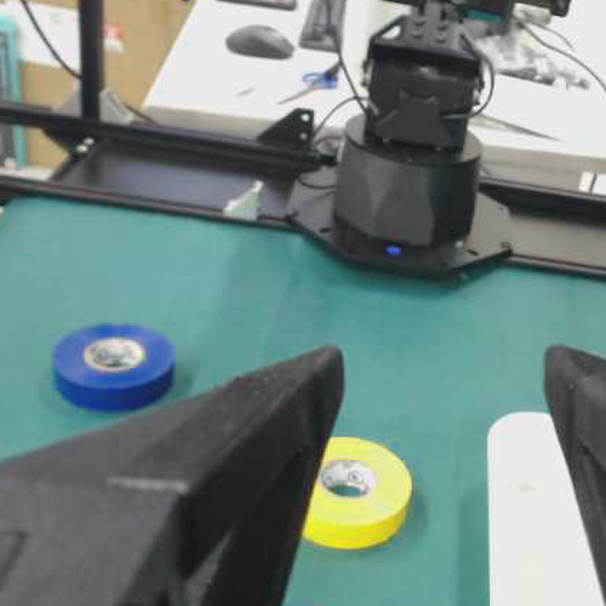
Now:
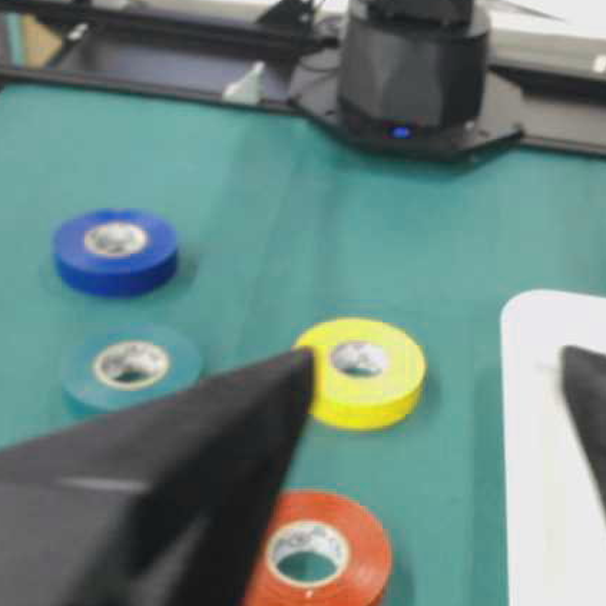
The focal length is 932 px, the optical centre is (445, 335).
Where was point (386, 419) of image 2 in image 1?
[373, 538]
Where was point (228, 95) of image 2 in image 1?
[228, 211]
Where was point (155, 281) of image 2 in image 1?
[153, 395]
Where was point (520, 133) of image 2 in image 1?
[508, 252]
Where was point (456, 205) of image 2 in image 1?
[445, 322]
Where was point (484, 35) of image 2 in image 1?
[476, 159]
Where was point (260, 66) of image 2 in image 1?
[259, 185]
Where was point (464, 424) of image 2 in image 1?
[450, 544]
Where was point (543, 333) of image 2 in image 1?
[529, 452]
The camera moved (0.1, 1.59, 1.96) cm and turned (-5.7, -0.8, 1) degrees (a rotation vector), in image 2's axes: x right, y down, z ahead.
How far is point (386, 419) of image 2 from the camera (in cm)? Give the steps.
Match in image 1: (373, 538)
Lens distortion: small
Corrected for the turn = (373, 538) rotated by (5.7, 0.8, -1) degrees = (390, 444)
Disparity in y = 444 - 419 = 25 px
Pixels from centre = 444 - 335 = 109 px
Depth = (focal length * move down - pixels from centre * move ahead) / disparity = (932 * 1.59 - 109 * 1.96) / 25 = (1481.88 - 213.64) / 25 = 1268.24 / 25 = 50.7 cm
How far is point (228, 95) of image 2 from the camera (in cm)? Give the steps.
Match in image 1: (228, 211)
Lens distortion: small
Corrected for the turn = (228, 211) rotated by (5.7, 0.8, -1) degrees = (235, 119)
Disparity in y = 119 - 95 = 24 px
Pixels from centre = 119 - 335 = -216 px
Depth = (focal length * move down - pixels from centre * move ahead) / disparity = (932 * 1.59 - (-216) * 1.96) / 24 = (1481.88 - (-423.36)) / 24 = 1905.24 / 24 = 79.4 cm
